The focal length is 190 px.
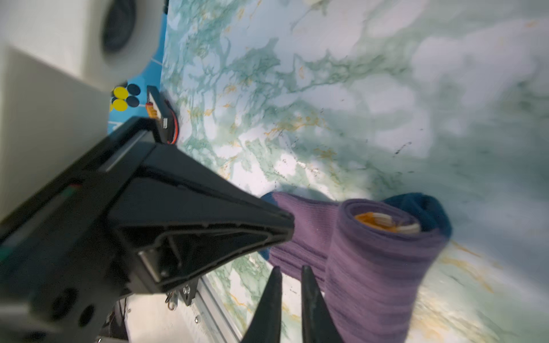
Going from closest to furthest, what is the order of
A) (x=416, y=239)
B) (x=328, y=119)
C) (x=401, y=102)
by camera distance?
(x=416, y=239), (x=401, y=102), (x=328, y=119)

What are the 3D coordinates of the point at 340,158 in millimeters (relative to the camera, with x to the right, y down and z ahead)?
(45, -7, 168)

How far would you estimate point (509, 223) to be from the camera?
105mm

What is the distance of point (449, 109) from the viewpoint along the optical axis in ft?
0.398

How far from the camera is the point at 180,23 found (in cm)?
39.4

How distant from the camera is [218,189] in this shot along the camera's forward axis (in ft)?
0.319

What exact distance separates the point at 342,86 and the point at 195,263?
16.4 cm

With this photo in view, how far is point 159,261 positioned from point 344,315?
0.371 feet

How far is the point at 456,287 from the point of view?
119 millimetres

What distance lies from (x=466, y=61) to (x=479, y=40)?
0.012 meters

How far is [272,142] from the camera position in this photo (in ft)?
0.728

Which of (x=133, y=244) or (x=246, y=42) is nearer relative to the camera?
(x=133, y=244)

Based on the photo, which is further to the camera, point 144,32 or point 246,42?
point 246,42

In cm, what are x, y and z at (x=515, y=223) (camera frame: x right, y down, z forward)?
(12.2, 2.9, 10.3)

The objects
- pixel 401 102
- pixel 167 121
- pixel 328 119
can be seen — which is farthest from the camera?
pixel 167 121

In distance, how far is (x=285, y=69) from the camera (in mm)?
209

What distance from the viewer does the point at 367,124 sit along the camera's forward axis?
6.06 inches

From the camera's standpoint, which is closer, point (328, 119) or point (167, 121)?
point (328, 119)

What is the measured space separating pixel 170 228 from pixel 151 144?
45 millimetres

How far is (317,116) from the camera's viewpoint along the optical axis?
18.3 centimetres

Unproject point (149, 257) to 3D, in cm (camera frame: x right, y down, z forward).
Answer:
(-6.5, 3.9, 8.8)

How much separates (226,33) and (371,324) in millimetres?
354

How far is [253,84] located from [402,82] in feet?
0.560
